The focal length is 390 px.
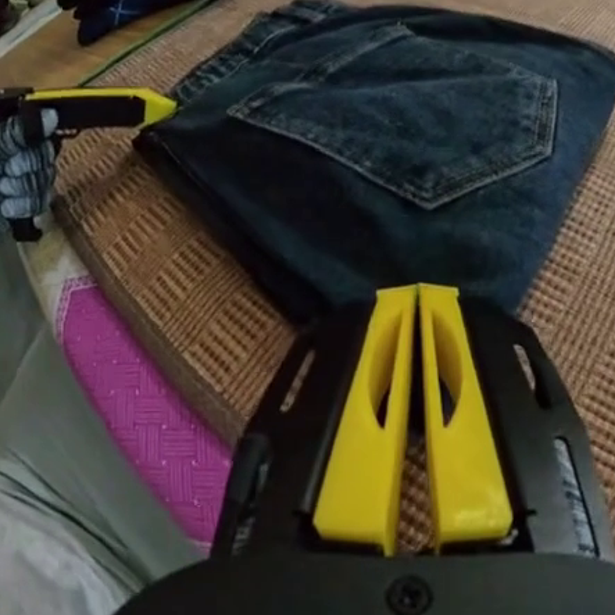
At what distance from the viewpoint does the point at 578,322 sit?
0.567ft

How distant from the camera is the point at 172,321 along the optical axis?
0.253m

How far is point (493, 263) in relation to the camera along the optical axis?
6.62 inches

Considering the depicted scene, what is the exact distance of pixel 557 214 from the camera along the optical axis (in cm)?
17.4

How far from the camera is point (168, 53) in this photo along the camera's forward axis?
44.6 cm

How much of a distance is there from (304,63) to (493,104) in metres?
0.151

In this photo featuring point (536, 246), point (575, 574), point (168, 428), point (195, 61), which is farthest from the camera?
point (195, 61)

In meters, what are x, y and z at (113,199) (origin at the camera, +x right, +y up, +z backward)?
(-0.178, 0.092, -0.332)

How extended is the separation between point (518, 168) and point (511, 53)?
12.3cm

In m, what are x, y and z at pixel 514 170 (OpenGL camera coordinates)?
(0.105, 0.073, -0.176)

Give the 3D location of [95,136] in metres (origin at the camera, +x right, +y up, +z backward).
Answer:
(-0.252, 0.184, -0.401)

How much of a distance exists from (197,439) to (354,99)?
8.83 inches

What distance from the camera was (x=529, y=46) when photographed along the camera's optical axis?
0.217 metres

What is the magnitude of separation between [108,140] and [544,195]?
419mm

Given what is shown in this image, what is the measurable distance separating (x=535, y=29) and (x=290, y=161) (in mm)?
217

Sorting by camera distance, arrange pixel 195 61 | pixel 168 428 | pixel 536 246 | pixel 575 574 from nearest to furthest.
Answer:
1. pixel 575 574
2. pixel 536 246
3. pixel 168 428
4. pixel 195 61

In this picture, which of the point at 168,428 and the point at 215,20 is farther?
the point at 215,20

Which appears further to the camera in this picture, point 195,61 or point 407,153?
point 195,61

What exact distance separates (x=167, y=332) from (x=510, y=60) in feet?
0.971

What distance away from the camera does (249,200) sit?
0.233 m

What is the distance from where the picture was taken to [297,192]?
218 millimetres

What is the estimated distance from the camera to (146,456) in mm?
230

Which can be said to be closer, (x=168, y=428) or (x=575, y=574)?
(x=575, y=574)
